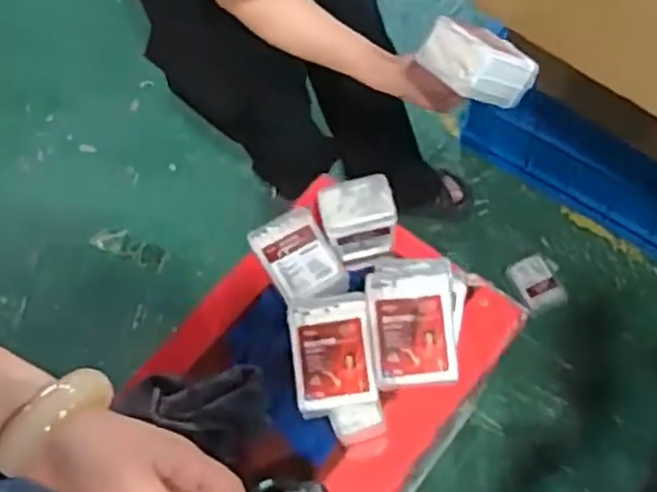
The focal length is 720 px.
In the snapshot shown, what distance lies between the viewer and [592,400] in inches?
49.55

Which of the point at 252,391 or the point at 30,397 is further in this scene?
the point at 252,391

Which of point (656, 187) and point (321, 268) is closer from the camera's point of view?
point (321, 268)

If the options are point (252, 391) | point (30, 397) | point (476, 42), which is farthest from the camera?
point (252, 391)

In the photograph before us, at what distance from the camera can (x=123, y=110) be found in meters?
1.587

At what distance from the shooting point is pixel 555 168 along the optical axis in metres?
1.371

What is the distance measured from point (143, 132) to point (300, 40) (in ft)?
2.882

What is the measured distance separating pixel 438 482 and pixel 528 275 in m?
0.403

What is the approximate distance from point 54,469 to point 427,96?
1.718ft

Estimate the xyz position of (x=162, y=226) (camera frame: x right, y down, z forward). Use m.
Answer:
(-0.338, -0.040, 1.483)

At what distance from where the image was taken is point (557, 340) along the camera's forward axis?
4.210 feet

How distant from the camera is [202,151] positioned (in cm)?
153.5

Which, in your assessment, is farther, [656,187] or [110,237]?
[110,237]

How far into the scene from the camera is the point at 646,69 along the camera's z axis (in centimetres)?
86.6

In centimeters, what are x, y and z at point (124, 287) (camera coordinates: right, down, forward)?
(-39.6, 7.9, 142.9)

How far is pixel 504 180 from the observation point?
146.4 centimetres

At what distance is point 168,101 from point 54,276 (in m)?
0.435

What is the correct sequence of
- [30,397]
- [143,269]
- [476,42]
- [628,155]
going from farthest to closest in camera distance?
[143,269] → [628,155] → [476,42] → [30,397]

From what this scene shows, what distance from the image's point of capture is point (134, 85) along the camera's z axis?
1.582m

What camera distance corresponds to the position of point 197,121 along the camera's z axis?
1.558 meters

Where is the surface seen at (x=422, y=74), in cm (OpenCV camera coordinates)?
(10.0, -18.3, 75.2)

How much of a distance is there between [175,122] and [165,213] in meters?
0.206

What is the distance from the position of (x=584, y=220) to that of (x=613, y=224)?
2.15 inches
